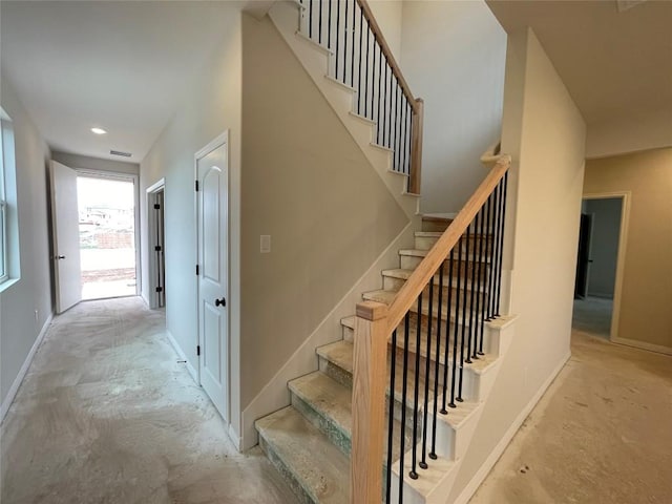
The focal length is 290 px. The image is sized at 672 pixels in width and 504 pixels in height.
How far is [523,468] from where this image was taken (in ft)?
5.66

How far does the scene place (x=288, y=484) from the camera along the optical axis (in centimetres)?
161

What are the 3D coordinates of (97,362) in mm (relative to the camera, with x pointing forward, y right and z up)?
(3004, -2451, -1137)

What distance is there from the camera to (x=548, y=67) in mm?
1957

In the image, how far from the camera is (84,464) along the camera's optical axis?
173cm

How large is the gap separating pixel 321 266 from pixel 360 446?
1324 mm

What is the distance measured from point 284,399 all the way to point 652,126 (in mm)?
3877

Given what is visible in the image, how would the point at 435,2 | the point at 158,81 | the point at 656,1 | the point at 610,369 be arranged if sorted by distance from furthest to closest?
the point at 435,2, the point at 610,369, the point at 158,81, the point at 656,1

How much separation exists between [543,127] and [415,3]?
11.0 feet

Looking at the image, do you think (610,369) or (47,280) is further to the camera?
(47,280)

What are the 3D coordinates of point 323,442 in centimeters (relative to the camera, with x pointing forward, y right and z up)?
(177, -7, -115)

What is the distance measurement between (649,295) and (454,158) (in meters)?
2.97

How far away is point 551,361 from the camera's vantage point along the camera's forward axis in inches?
106

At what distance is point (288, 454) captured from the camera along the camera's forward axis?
1667mm

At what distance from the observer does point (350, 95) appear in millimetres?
2340

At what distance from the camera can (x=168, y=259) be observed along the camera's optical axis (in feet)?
11.4

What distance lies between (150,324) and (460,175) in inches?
185

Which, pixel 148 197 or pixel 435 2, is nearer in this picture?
pixel 435 2

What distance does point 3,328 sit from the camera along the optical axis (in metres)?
2.21

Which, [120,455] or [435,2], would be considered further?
[435,2]

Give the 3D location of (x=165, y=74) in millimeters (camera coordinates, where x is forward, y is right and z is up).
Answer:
(2350, -1370, 1429)

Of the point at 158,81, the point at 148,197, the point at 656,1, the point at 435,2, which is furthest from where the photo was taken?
the point at 148,197

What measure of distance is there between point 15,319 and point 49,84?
202 centimetres
